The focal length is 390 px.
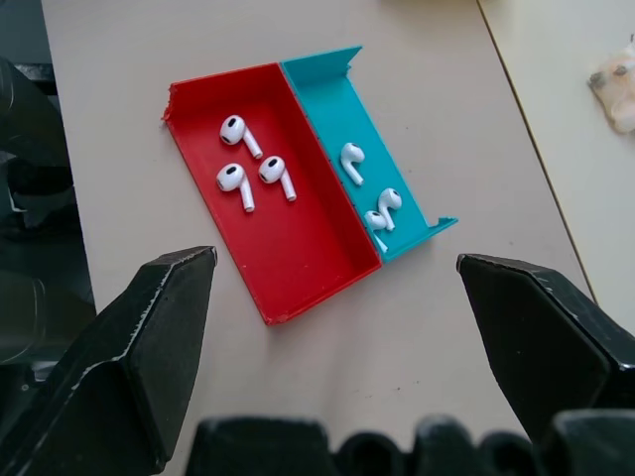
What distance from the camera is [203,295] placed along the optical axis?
0.09 metres

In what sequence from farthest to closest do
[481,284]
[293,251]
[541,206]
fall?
[541,206], [293,251], [481,284]

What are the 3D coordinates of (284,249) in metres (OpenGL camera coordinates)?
(-0.017, -0.007, -0.246)

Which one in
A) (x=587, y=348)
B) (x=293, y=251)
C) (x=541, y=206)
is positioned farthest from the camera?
(x=541, y=206)

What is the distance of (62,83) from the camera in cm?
22.6

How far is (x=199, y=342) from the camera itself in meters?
0.09

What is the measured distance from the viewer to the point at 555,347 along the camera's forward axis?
68 mm

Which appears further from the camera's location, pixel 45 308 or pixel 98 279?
pixel 45 308

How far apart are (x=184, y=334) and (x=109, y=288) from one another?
0.15m

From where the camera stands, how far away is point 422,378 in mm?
255

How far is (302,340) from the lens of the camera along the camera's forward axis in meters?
0.24

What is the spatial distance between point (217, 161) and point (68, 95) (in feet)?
0.30

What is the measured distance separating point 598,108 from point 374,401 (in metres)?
0.41

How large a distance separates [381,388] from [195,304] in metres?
0.19

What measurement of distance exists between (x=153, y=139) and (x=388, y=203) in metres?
0.16

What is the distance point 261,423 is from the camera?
0.163ft

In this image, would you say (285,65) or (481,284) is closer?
(481,284)

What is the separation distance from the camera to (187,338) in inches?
3.17

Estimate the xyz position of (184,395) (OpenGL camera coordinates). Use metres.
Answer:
(-0.025, -0.031, -0.078)

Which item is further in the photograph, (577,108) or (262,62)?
(577,108)

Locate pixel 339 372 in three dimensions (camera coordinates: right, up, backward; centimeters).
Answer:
(1.7, -8.2, -23.8)

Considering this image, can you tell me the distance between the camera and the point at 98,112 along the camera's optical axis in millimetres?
229

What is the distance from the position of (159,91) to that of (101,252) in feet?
0.35
